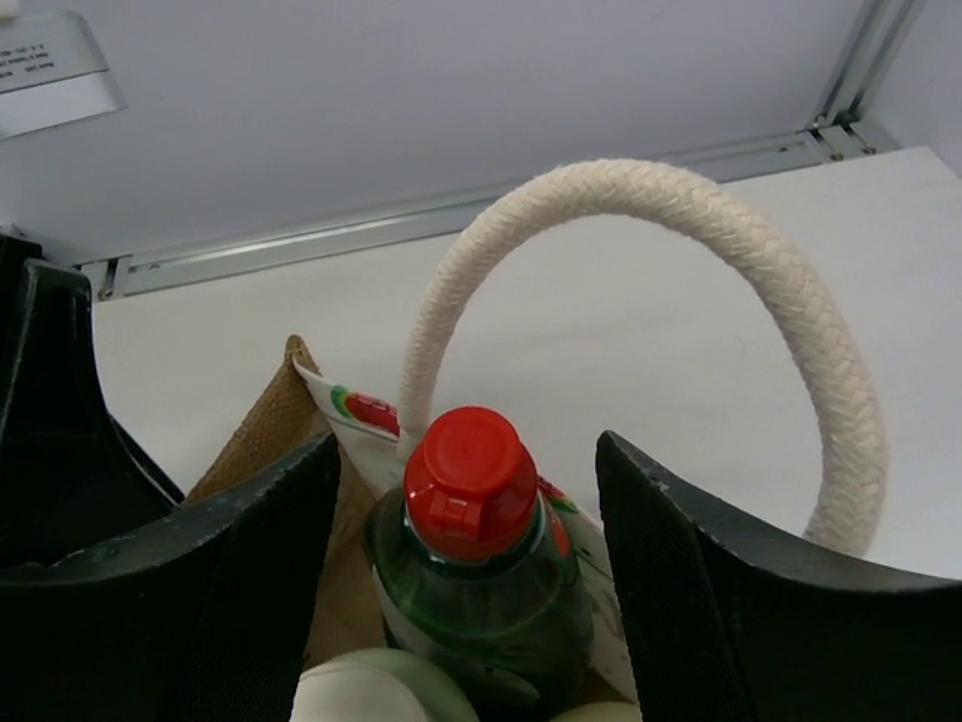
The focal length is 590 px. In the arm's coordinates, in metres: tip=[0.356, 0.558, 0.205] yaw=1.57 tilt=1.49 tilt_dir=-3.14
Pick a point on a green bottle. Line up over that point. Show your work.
Green bottle: at (478, 585)
Going straight down, the gripper lands at: (466, 445)
Offset right in the picture: about 0.003 m
Offset up in the picture: about -0.031 m
Picture right, in the arm's axes = (cos(yaw), sin(yaw)) = (cos(1.57), sin(1.57)) = (0.001, 1.000)
Picture up, in the arm's axes = (-sin(yaw), cos(yaw)) = (-1.000, 0.001)
Move = offset right * picture right + offset up * picture up = 0.003 * (0.001, 1.000) + (-0.031) * (-1.000, 0.001) = (0.031, 0.003) m
New position = tip + move = (0.356, 0.558) + (0.031, 0.003) = (0.387, 0.561) m
Length of the move = sqrt(0.031^2 + 0.003^2) = 0.031 m
Lined up to begin with (within 0.02 m)? 0.031 >= 0.02, so no
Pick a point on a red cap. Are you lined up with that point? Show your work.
Red cap: at (469, 474)
Going straight down, the gripper lands at: (466, 445)
Offset right in the picture: about 0.002 m
Offset up in the picture: about -0.018 m
Picture right, in the arm's axes = (cos(yaw), sin(yaw)) = (cos(1.57), sin(1.57)) = (0.001, 1.000)
Picture up, in the arm's axes = (-sin(yaw), cos(yaw)) = (-1.000, 0.001)
Move = offset right * picture right + offset up * picture up = 0.002 * (0.001, 1.000) + (-0.018) * (-1.000, 0.001) = (0.018, 0.002) m
New position = tip + move = (0.356, 0.558) + (0.018, 0.002) = (0.374, 0.560) m
Length of the move = sqrt(0.018^2 + 0.002^2) = 0.018 m
Lined up (within 0.02 m)? 0.018 < 0.02, so yes
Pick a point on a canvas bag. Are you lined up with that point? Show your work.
Canvas bag: at (669, 196)
Going straight down, the gripper lands at: (466, 445)
Offset right in the picture: about 0.036 m
Offset up in the picture: about 0.007 m
Picture right, in the arm's axes = (cos(yaw), sin(yaw)) = (cos(1.57), sin(1.57)) = (0.001, 1.000)
Picture up, in the arm's axes = (-sin(yaw), cos(yaw)) = (-1.000, 0.001)
Move = offset right * picture right + offset up * picture up = 0.036 * (0.001, 1.000) + 0.007 * (-1.000, 0.001) = (-0.007, 0.036) m
New position = tip + move = (0.356, 0.558) + (-0.007, 0.036) = (0.349, 0.594) m
Length of the move = sqrt((-0.007)^2 + 0.036^2) = 0.037 m
Lined up (within 0.02 m)? 0.037 >= 0.02, so no
